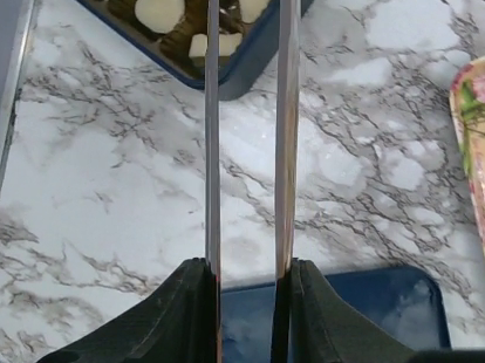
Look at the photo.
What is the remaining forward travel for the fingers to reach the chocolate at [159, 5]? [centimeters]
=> 21.5 cm
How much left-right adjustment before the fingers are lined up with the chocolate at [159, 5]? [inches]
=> Left by 2.6 in
